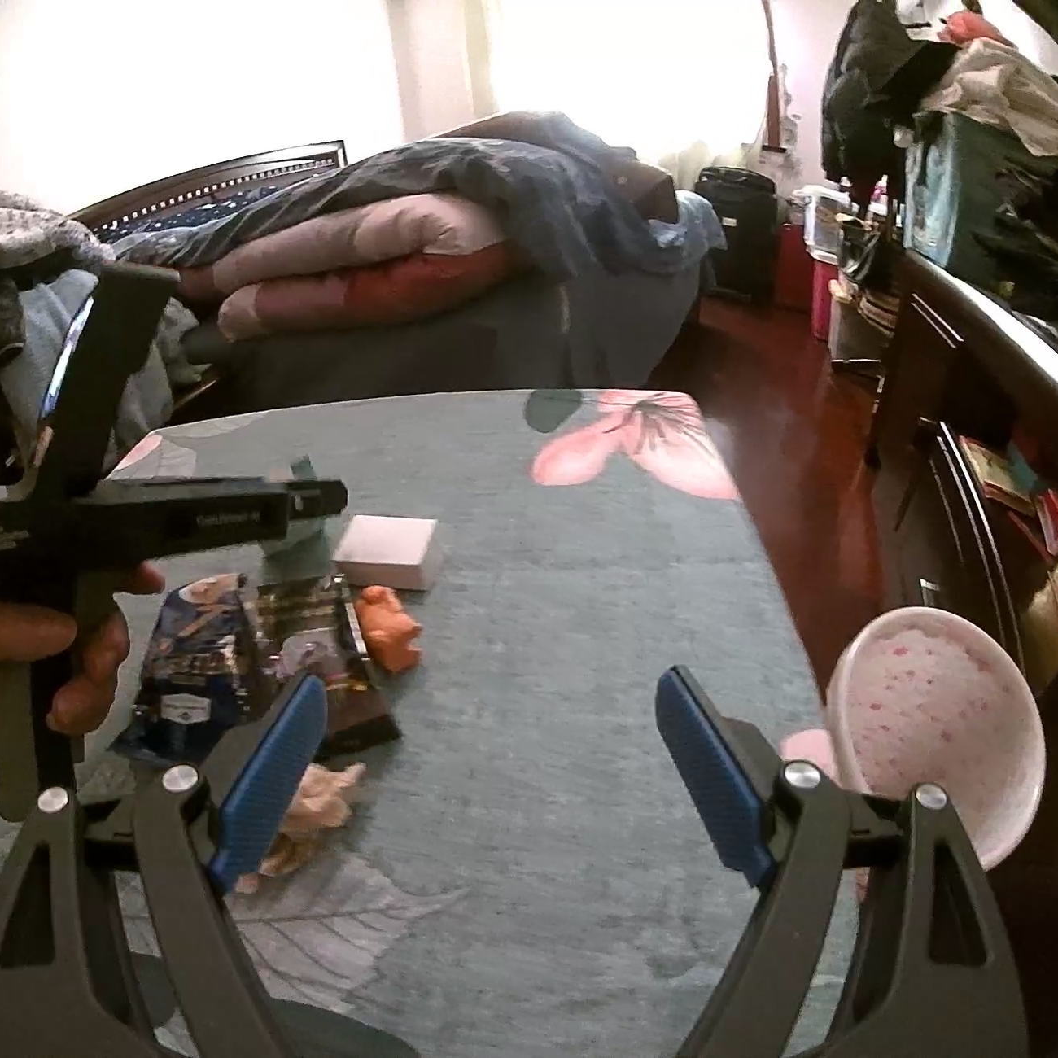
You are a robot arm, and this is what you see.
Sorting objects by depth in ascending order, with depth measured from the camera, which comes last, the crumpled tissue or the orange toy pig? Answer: the orange toy pig
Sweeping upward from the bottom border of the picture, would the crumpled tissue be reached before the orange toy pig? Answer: yes
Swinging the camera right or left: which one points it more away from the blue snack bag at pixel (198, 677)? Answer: right
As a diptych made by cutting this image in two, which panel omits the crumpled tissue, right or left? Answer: right
